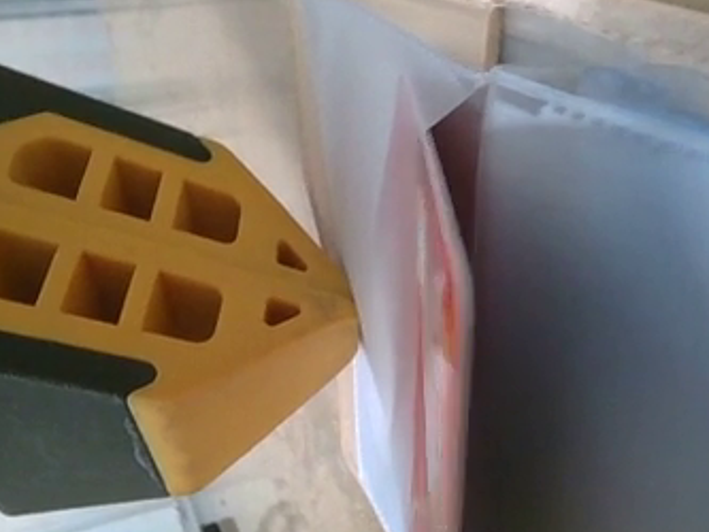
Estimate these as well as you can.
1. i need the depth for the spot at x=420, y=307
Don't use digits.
Eleven centimetres
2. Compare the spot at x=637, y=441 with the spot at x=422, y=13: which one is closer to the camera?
The spot at x=637, y=441
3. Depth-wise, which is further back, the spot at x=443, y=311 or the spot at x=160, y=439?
The spot at x=160, y=439
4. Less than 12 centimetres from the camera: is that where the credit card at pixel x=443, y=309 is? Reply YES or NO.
YES
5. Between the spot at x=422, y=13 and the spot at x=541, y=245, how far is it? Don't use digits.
Four centimetres
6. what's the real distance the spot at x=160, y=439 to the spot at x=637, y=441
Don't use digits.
Seven centimetres
